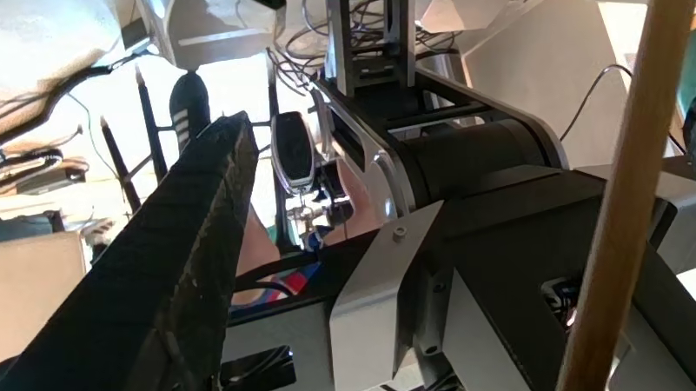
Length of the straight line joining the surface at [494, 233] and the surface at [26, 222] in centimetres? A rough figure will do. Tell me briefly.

~252 cm

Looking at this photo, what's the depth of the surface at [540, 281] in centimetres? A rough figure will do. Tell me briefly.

Roughly 40 cm from the viewpoint.

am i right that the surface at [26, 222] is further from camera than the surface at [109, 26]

yes

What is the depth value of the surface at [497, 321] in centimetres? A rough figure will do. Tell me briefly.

The camera is 38 cm from the surface at [497, 321].

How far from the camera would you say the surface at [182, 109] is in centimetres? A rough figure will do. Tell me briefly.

146 cm from the camera.

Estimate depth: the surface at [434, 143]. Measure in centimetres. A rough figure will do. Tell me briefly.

Approximately 52 cm.

